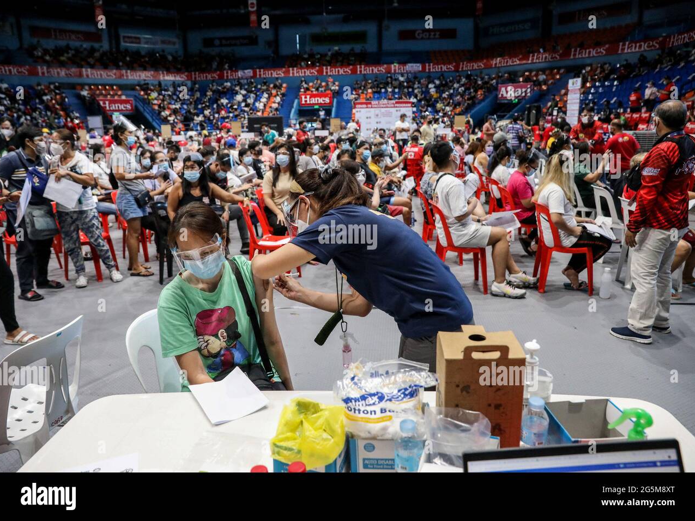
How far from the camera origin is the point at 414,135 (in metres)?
9.14

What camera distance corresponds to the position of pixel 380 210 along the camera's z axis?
16.6 ft

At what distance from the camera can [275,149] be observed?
6887 mm

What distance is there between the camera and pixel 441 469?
1122 mm

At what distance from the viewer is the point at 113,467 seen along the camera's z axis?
1.21 meters

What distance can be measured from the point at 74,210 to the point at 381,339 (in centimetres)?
328

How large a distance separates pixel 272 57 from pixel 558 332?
93.0 feet

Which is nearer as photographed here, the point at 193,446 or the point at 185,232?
the point at 193,446

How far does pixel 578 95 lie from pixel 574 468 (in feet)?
40.2

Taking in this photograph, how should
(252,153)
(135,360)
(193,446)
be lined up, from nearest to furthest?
(193,446), (135,360), (252,153)

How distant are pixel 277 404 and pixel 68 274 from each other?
4.84 m

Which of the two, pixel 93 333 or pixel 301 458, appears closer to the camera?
pixel 301 458

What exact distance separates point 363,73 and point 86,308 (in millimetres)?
23260

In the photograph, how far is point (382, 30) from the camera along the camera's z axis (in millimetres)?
27358

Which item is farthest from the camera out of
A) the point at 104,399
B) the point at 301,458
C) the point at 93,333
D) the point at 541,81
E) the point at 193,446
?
the point at 541,81

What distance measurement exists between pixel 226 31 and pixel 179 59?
3397 mm

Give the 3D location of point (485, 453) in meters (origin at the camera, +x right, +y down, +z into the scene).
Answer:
(0.26, 0.36, 0.86)

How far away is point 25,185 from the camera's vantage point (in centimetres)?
419

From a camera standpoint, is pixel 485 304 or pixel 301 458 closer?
pixel 301 458

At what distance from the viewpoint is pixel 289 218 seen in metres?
2.05

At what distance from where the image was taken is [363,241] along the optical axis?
1668 millimetres

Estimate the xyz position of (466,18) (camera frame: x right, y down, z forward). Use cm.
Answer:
(685, -1387, 2650)

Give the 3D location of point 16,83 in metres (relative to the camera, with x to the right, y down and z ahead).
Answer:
(-14.92, -8.00, 20.84)
